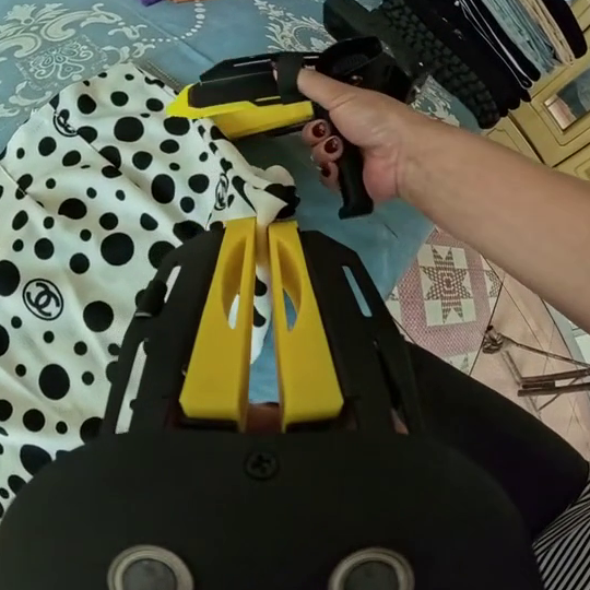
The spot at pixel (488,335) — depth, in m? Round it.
About 1.31 meters.
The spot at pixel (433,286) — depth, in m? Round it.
About 1.22 meters.
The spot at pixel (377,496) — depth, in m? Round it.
About 0.05 meters.
